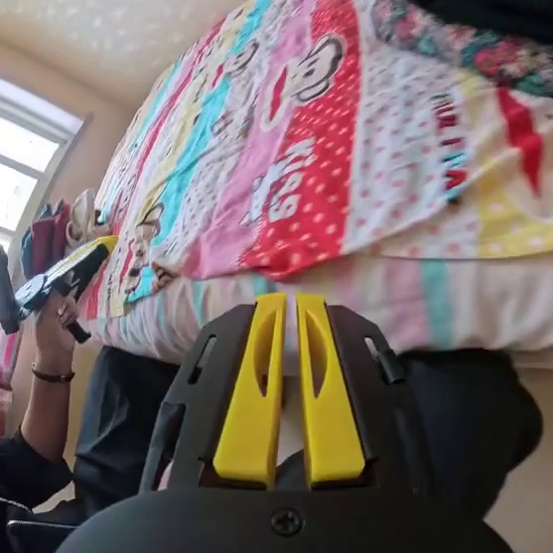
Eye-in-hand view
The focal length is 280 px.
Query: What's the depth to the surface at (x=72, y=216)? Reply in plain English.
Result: Close to 95.0 centimetres.
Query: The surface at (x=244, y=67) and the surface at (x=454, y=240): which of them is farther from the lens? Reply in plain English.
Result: My answer is the surface at (x=244, y=67).
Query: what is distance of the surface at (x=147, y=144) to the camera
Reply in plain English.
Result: Roughly 100.9 centimetres from the viewpoint.
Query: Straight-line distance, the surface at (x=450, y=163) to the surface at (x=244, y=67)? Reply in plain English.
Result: It's about 72.6 centimetres.
